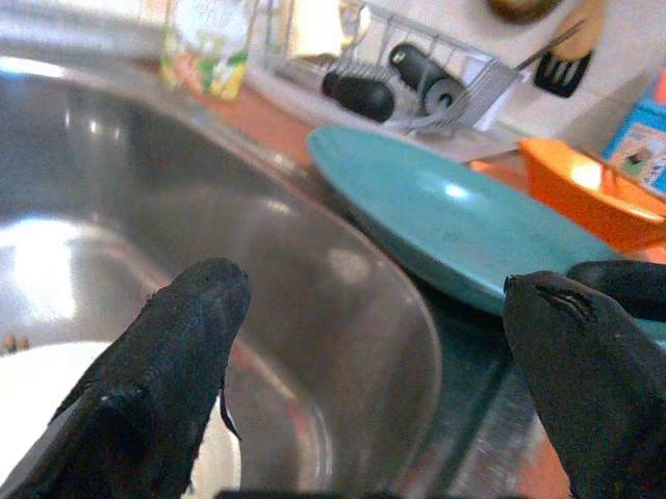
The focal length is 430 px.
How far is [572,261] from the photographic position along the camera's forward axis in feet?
1.004

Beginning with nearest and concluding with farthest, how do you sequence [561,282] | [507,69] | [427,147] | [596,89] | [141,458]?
[141,458], [561,282], [427,147], [507,69], [596,89]

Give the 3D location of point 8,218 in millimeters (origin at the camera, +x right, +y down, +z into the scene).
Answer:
(-273, -27, 349)

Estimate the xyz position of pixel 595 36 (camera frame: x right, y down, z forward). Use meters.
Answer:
(0.409, -0.341, 0.664)

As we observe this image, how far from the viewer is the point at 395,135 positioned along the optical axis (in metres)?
0.416

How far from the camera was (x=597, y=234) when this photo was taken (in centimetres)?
35.5

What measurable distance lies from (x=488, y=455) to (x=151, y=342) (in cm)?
13.4

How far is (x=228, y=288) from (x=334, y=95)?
386 mm

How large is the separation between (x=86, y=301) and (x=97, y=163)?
11.8cm

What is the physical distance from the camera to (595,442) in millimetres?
68

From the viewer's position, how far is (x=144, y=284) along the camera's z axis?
37.6 centimetres

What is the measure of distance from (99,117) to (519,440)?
0.368 metres

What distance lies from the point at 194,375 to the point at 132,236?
0.357 metres

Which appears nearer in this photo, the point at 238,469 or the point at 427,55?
the point at 238,469

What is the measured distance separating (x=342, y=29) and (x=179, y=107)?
0.857 feet

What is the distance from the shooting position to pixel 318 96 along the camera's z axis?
1.516 ft

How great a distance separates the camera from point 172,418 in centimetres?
6.7

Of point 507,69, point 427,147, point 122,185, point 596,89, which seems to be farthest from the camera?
point 596,89

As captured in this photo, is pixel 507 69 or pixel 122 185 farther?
pixel 507 69

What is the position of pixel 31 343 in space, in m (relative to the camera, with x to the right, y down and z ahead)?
(-0.223, 0.067, 0.307)

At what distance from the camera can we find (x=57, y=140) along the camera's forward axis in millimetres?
341

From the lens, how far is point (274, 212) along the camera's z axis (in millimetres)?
303

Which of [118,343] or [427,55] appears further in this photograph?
[427,55]
